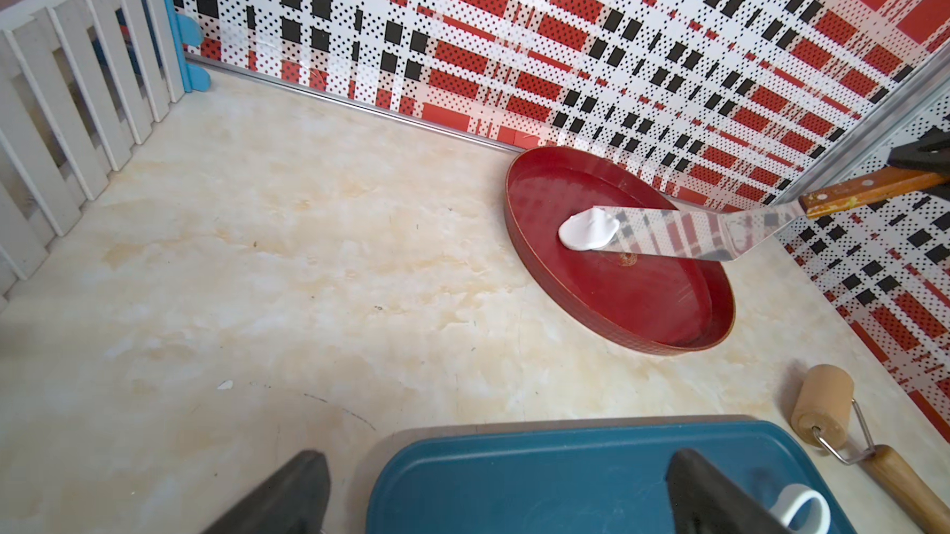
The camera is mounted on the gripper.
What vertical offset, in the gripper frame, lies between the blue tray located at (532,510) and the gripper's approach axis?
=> down: 13.1 cm
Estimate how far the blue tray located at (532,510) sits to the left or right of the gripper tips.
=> right: 2.3 cm
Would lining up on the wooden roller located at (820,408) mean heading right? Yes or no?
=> yes
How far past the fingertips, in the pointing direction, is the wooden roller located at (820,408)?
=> 18.4 cm
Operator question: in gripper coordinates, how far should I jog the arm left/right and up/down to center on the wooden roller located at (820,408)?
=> right: 31.0 cm and down: 17.7 cm
